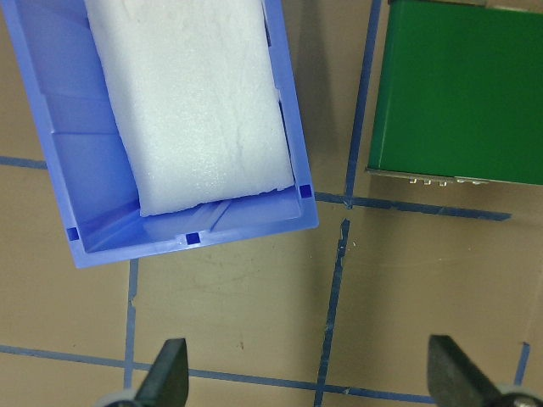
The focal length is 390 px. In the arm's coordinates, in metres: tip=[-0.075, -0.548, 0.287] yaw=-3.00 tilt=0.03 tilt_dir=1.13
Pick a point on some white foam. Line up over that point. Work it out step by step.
White foam: pixel (187, 65)
Spot straight below the gripper: (290, 219)
Error right in the image ≈ -0.102 m
Error up in the image ≈ 0.165 m
Image right, in the arm's axes = (cos(yaw), sin(yaw)) = (cos(-3.00), sin(-3.00)) = (-0.990, -0.141)
Image up, in the arm's axes = (-sin(yaw), cos(yaw)) = (0.141, -0.990)
Move = error right × image right + error up × image up = -0.102 × (-0.990, -0.141) + 0.165 × (0.141, -0.990) = (0.124, -0.149) m
Goal = tip + move = (-0.075, -0.548) + (0.124, -0.149) = (0.049, -0.697) m
Distance to move = √(0.124² + (-0.149)²) = 0.194 m
Already lined up (within 0.02 m)? 0.194 ≥ 0.02, so no
